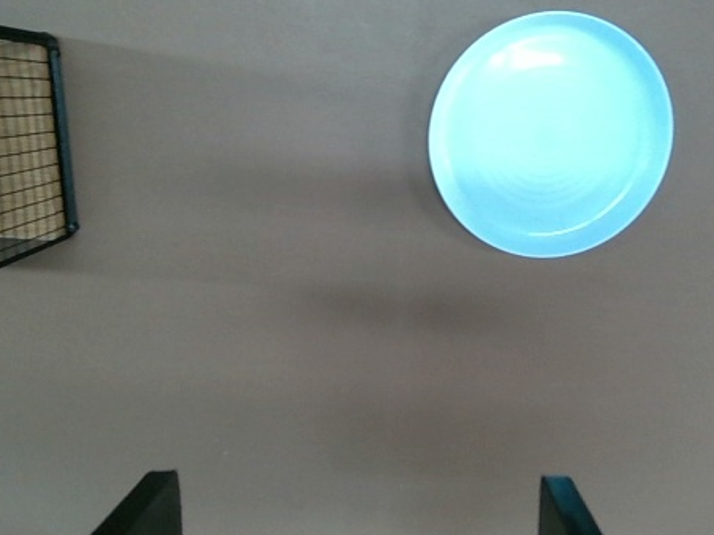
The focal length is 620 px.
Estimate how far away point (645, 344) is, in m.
0.534
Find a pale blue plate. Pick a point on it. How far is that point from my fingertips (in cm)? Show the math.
Where the fingertips would meet: at (365, 491), depth ~ 16.4 cm
Pale blue plate: at (551, 119), depth ~ 47.9 cm
Forward = object depth - fingertip depth = 47.9 - 16.4 = 31.5 cm
Right of the fingertips ~ 12.5 cm
Down from the fingertips ~ -17.6 cm
Total distance = sqrt(forward**2 + right**2 + down**2) = sqrt(31.5**2 + 12.5**2 + (-17.6)**2) = 38.2 cm
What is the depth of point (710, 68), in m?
0.468
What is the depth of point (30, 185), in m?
0.452
